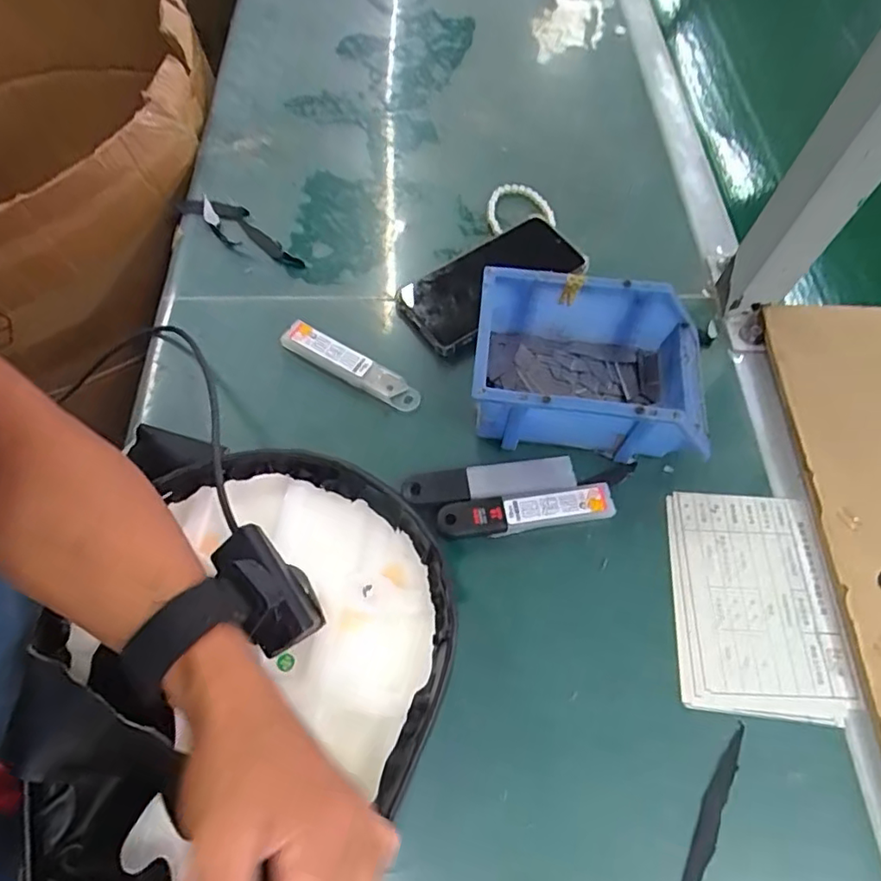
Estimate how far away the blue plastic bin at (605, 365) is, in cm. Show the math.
Opposite edges: (473, 365), (701, 366)
True span across the view ≈ 17.1 cm
Span in pixels = √((701 - 473)² + (366 - 365)²) = 228 px
Focal length ≈ 580 px
Distance = focal length · true span / span in pixels = 580 · 17.1 / 228 = 43.5 cm
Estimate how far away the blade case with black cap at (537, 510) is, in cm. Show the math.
Opposite edges: (437, 524), (613, 501)
True span across the view ≈ 12.8 cm
Span in pixels = √((613 - 437)² + (524 - 501)²) = 177 px
Distance = focal length · true span / span in pixels = 580 · 12.8 / 177 = 41.9 cm
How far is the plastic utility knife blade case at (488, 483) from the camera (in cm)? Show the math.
Opposite edges: (402, 492), (574, 471)
True span across the view ≈ 12.8 cm
Span in pixels = √((574 - 402)² + (492 - 471)²) = 173 px
Distance = focal length · true span / span in pixels = 580 · 12.8 / 173 = 42.9 cm
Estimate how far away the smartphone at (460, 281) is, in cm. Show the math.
Opposite edges: (413, 329), (560, 234)
True span across the view ≈ 15.5 cm
Span in pixels = √((560 - 413)² + (329 - 234)²) = 175 px
Distance = focal length · true span / span in pixels = 580 · 15.5 / 175 = 51.4 cm
